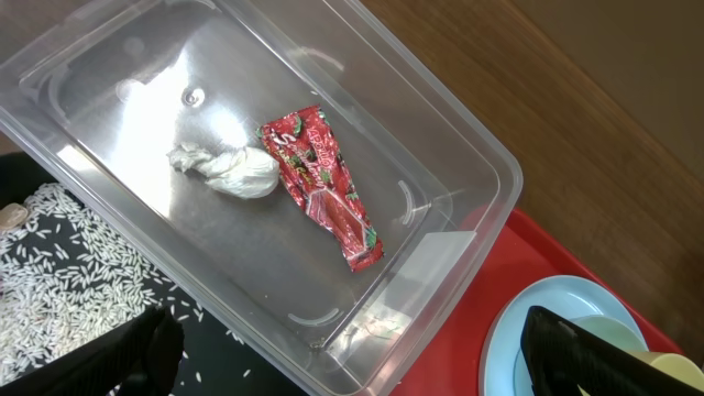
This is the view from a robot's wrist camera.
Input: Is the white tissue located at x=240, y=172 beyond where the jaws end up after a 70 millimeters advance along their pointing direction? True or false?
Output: true
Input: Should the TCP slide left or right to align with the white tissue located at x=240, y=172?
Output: left
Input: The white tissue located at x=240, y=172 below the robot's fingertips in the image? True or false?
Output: false
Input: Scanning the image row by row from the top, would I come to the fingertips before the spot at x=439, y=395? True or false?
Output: true
